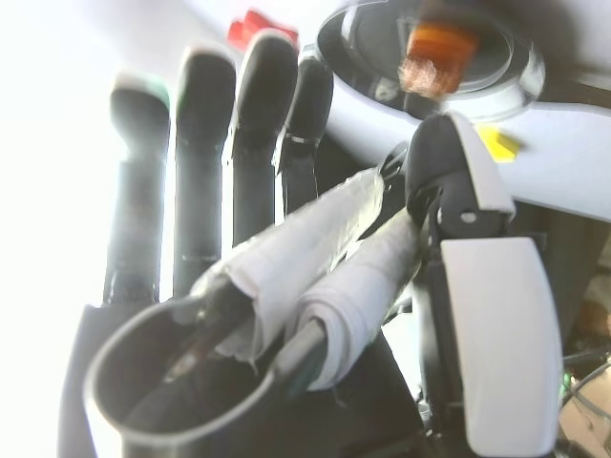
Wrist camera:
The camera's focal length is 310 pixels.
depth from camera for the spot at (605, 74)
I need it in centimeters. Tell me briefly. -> The spot at (605, 74) sits 16.1cm from the camera.
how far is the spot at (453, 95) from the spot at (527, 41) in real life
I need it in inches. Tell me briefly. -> The distance from the spot at (527, 41) to the spot at (453, 95) is 2.8in.
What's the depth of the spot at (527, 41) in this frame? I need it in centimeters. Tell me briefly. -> The spot at (527, 41) sits 15.2cm from the camera.
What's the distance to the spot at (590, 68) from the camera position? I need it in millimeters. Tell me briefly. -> In camera coordinates, the spot at (590, 68) has a depth of 162mm.
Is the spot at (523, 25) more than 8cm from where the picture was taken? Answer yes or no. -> Yes
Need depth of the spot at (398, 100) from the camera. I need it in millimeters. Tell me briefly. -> The camera sees the spot at (398, 100) at a depth of 248mm.
